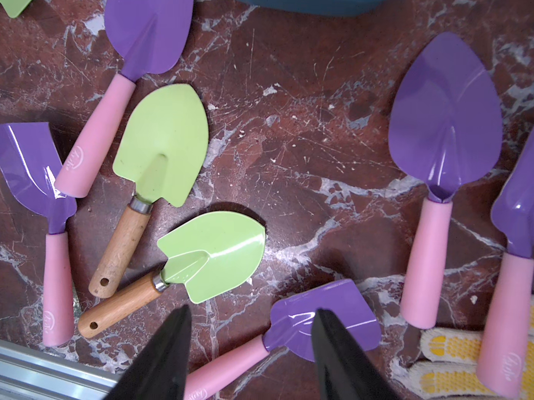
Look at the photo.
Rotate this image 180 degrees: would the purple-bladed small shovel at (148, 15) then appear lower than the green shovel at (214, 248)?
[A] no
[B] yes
B
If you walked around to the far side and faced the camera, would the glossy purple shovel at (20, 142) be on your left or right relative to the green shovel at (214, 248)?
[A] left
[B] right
B
